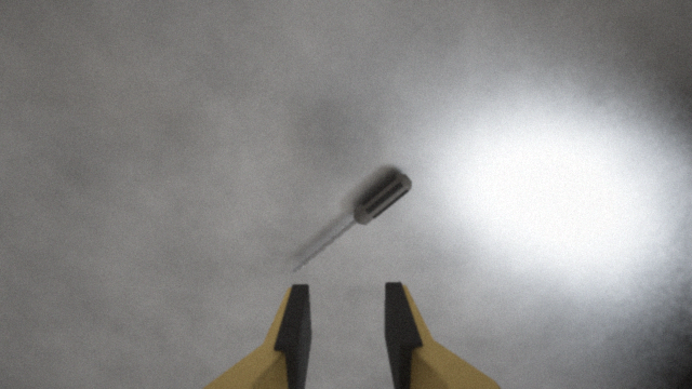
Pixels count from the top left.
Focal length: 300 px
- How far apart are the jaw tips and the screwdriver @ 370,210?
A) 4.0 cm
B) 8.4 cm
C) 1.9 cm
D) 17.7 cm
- B
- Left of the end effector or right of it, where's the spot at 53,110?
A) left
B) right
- A
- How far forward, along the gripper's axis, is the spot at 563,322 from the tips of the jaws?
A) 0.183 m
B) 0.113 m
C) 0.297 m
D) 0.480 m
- B
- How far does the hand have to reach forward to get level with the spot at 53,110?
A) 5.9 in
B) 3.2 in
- B
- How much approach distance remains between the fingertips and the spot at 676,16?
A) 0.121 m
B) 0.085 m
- B
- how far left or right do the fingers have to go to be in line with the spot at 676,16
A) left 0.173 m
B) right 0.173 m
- B
